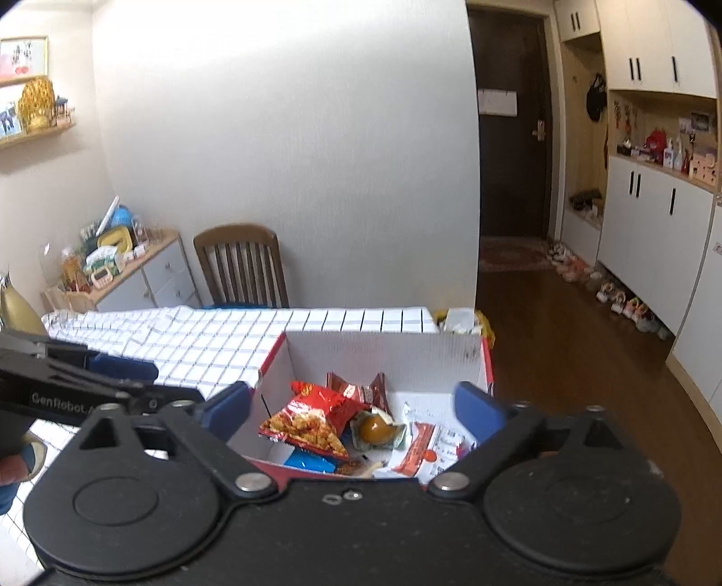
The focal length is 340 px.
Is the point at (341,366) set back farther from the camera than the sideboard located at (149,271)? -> nope
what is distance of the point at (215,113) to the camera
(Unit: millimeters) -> 1080 mm
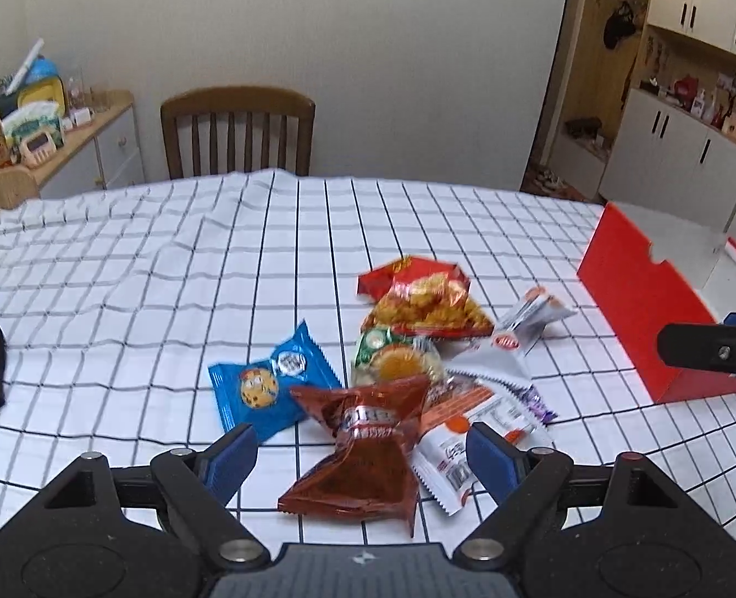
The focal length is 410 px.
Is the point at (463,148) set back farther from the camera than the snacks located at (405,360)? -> yep
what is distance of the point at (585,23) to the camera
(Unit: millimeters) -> 2179 mm
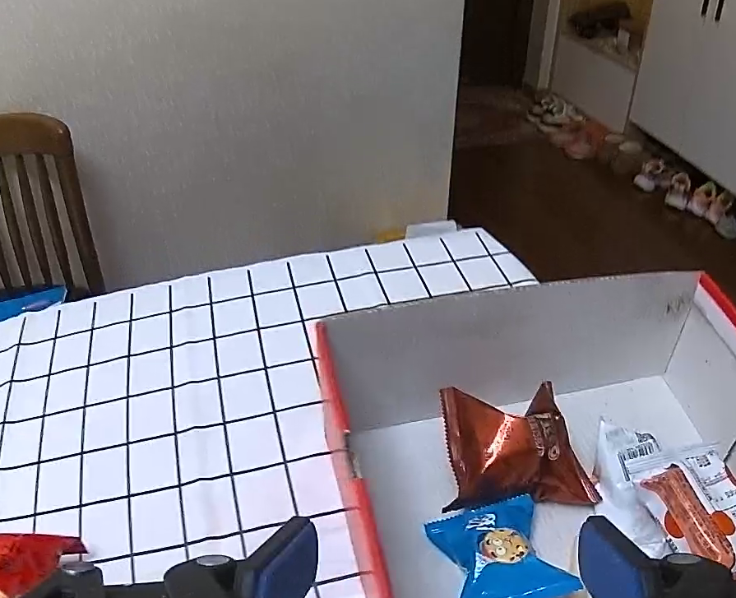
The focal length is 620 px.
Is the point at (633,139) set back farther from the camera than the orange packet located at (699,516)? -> yep
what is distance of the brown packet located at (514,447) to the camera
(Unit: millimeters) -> 352 mm
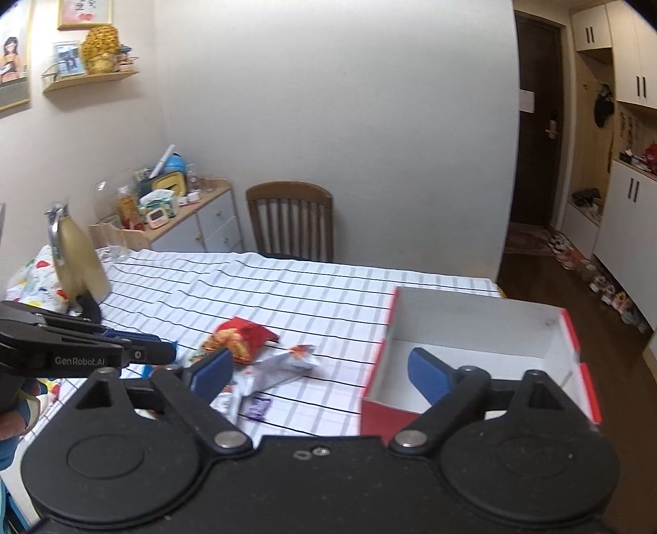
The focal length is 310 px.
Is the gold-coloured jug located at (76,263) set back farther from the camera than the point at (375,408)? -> yep
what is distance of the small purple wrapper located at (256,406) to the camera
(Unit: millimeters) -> 394 mm
